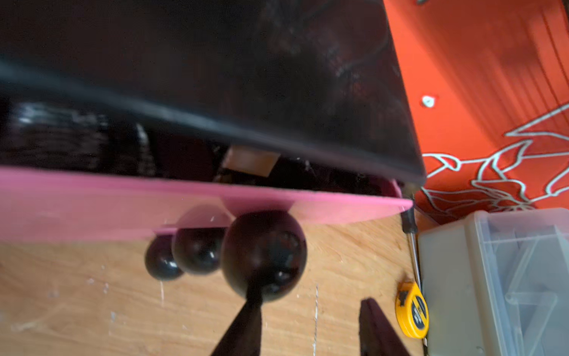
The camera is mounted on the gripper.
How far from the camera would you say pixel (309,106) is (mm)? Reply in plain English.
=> The estimated depth of pixel (309,106) from the camera is 81 mm.
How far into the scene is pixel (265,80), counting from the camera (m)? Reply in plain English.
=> Looking through the camera, pixel (265,80) is about 0.072 m away.
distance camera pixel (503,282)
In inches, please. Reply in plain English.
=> Relative to the camera, pixel (503,282) sits at a depth of 12.4 in.
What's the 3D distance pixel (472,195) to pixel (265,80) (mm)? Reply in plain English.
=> The distance from pixel (472,195) to pixel (265,80) is 501 mm.
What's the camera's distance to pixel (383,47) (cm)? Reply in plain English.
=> The camera sees pixel (383,47) at a depth of 12.8 cm.
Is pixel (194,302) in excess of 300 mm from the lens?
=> No.
